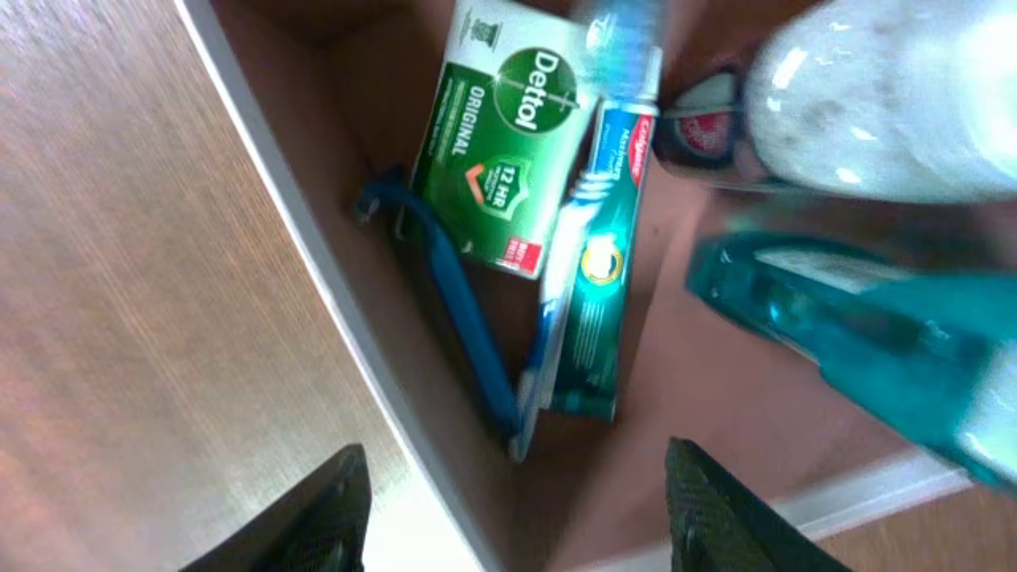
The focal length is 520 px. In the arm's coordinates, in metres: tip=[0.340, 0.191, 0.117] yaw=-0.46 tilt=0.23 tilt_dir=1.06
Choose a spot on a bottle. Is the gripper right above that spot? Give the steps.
Bottle: pixel (906, 334)
Going straight down, the gripper lands at: (501, 309)
Error right in the image ≈ 0.078 m
Error up in the image ≈ 0.024 m (measured parallel to the ground, though from here the point appears below the landing spot)
Image right, in the arm's axes = (cos(yaw), sin(yaw)) = (cos(-0.46), sin(-0.46)) = (0.896, -0.444)
Image up, in the arm's axes = (-sin(yaw), cos(yaw)) = (0.444, 0.896)
Move = error right · image right + error up · image up = 0.078 · (0.896, -0.444) + 0.024 · (0.444, 0.896) = (0.081, -0.013) m
Target = tip + move = (0.340, 0.191) + (0.081, -0.013) = (0.421, 0.178) m
Length of the move = √(0.081² + (-0.013)²) = 0.082 m
Lined up (within 0.02 m)? 0.082 ≥ 0.02, so no
